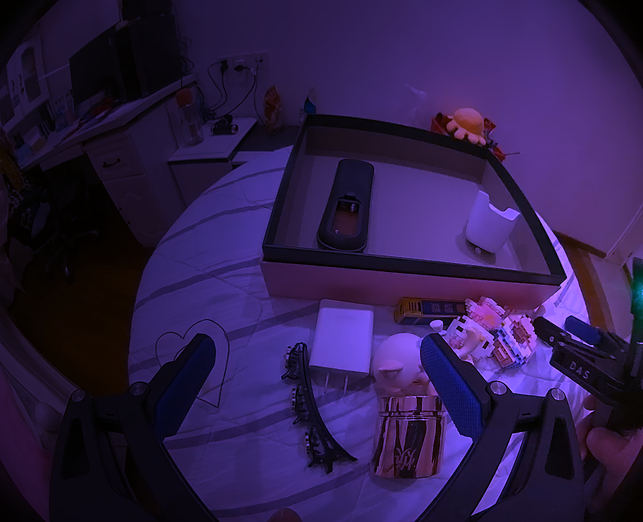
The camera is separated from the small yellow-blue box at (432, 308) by 176 mm.
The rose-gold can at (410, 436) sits 108 mm from the camera.
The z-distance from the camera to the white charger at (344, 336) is 159 mm.
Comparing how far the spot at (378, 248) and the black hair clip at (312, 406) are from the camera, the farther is the spot at (378, 248).
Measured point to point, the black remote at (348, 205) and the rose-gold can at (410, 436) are 204 mm apart.
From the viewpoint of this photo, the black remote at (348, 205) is 238 mm away.
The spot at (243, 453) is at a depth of 124 mm.
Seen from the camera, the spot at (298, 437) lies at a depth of 134 mm.
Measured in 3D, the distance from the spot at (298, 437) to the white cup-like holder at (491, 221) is 256 mm.
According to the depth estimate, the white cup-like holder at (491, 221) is 202 mm from the camera.
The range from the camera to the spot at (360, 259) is 154 mm.
